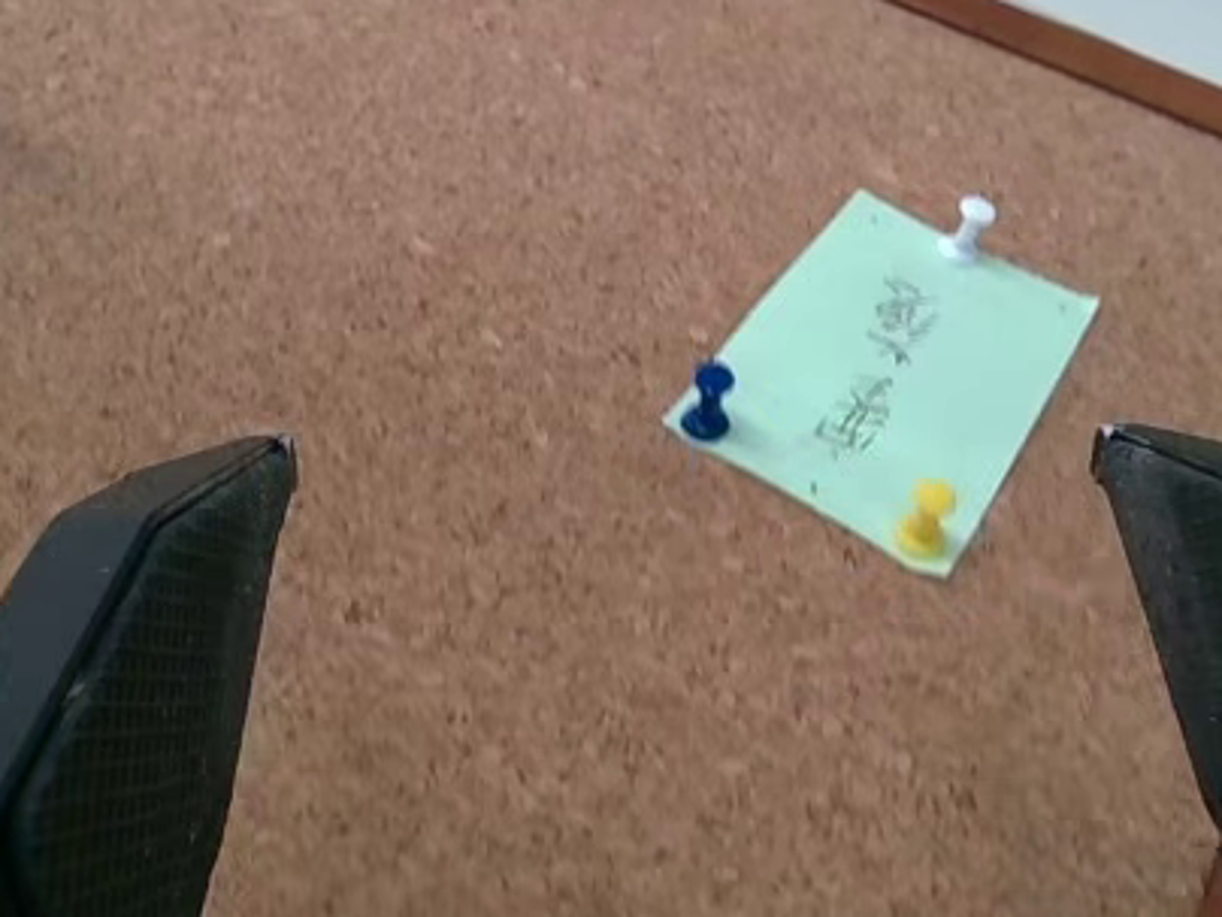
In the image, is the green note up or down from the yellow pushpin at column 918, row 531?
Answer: Up.
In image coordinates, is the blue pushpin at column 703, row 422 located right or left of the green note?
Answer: Left.
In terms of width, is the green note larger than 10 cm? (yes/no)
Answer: No.
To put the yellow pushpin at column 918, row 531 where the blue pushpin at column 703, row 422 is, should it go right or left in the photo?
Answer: Left.
